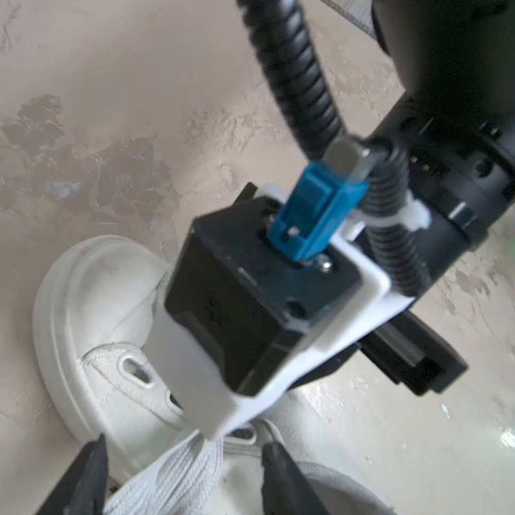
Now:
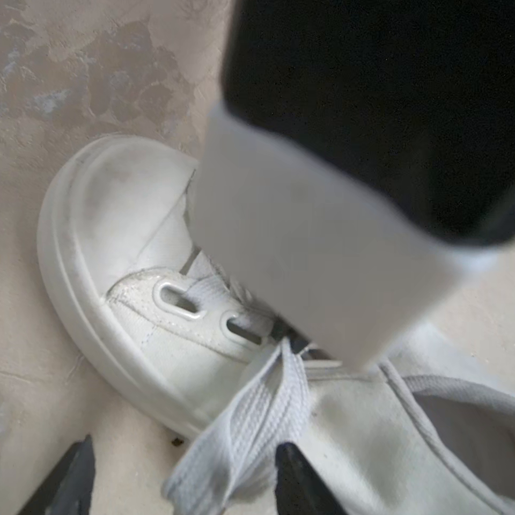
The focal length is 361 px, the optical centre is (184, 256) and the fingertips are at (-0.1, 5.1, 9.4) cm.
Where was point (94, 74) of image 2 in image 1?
[104, 173]
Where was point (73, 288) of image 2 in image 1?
[57, 348]
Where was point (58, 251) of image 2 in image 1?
[52, 317]
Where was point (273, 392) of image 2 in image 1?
[194, 456]
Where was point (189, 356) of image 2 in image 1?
[136, 416]
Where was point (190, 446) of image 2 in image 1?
[124, 481]
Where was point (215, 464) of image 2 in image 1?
[141, 503]
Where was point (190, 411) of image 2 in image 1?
[127, 460]
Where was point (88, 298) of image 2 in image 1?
[68, 358]
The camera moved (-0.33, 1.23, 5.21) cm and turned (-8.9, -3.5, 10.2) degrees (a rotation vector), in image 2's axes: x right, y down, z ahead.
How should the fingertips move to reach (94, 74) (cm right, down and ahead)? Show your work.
Same point in image 1: (104, 173)
Lens distortion: small, but non-square pixels can throw off triangulation
Depth by eye ≈ 22.7 cm
Right of the camera ≈ -5.6 cm
Down from the camera ≈ -10.7 cm
Offset = (right, down, depth) - fingertips = (-5.6, -10.7, 22.7) - (-0.1, 5.1, 9.4) = (-5.5, -15.8, 13.3) cm
Between the fingers? no
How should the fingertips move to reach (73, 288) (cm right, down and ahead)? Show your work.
Same point in image 1: (57, 348)
Lens distortion: small
Corrected for the turn = (57, 348) rotated by (8.9, 3.5, -10.2) degrees = (97, 307)
Parallax in x = 97 - 73 = 24 px
Pixels from centre = 97 - 184 = -87 px
Depth = (focal length × move right - pixels from centre × move ahead) / parallax = (361 × (-0.33) - (-87) × 5.21) / 24 = (-119.13 - (-453.27)) / 24 = 334.14 / 24 = 13.9 cm
Right of the camera = (x - centre x) × depth / focal length = (73 - 184) × 13.9 / 361 = -4.3 cm
Down from the camera = (y - centre y) × depth / focal length = (288 - 256) × 13.9 / 361 = 1.2 cm
Offset = (right, down, depth) - fingertips = (-4.3, 1.2, 13.9) - (-0.1, 5.1, 9.4) = (-4.2, -3.9, 4.5) cm
Between the fingers? no
